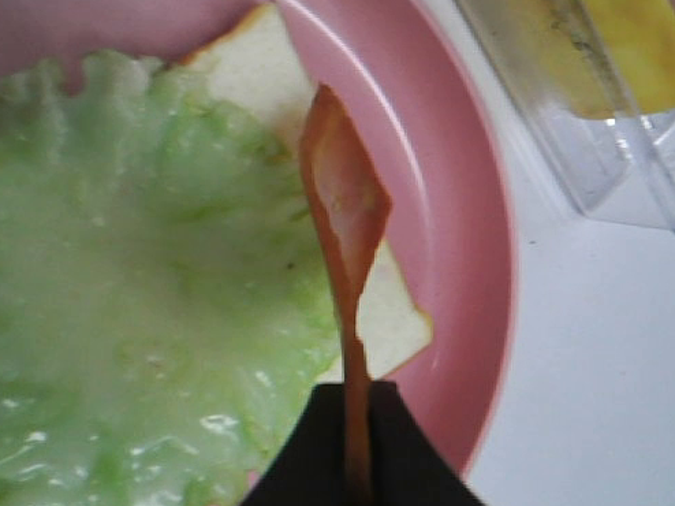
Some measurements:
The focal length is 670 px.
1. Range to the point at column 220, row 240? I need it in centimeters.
16.8 cm.
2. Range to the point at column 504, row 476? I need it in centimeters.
25.4 cm.
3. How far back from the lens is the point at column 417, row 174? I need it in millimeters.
218 mm.
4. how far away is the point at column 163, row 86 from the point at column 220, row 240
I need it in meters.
0.040 m.
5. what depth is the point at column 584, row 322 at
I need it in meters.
0.270 m.
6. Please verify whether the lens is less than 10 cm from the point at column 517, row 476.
No.
